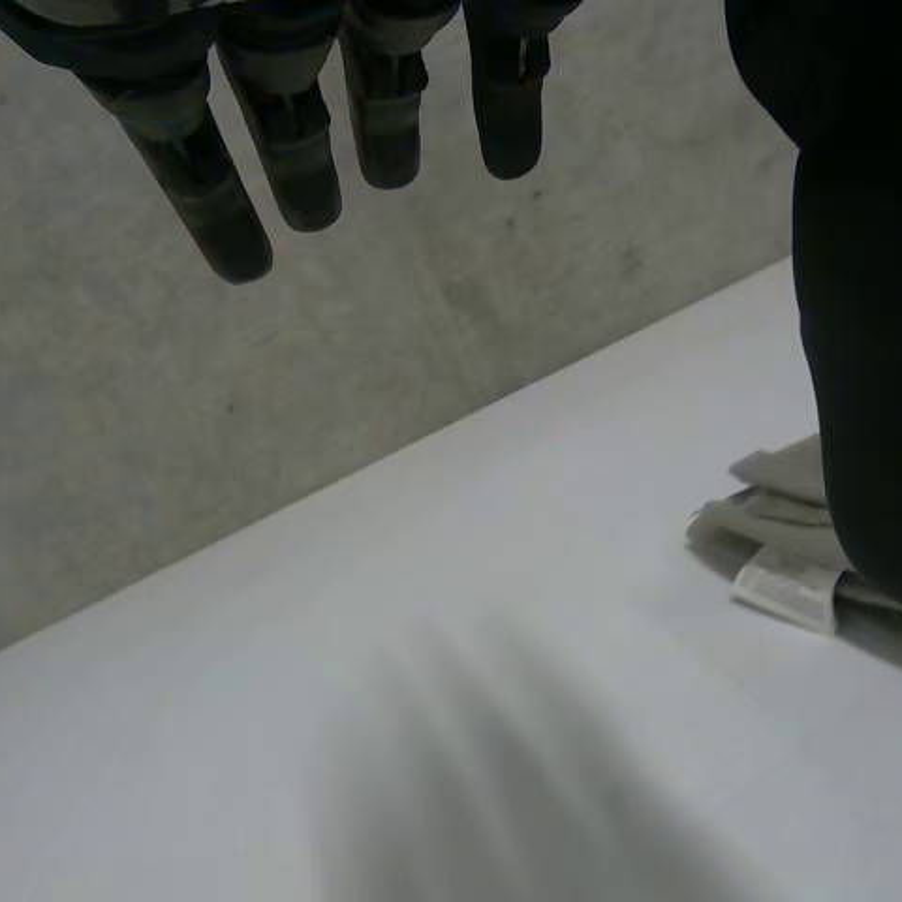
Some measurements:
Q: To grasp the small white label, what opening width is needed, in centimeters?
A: Around 2.2 cm.
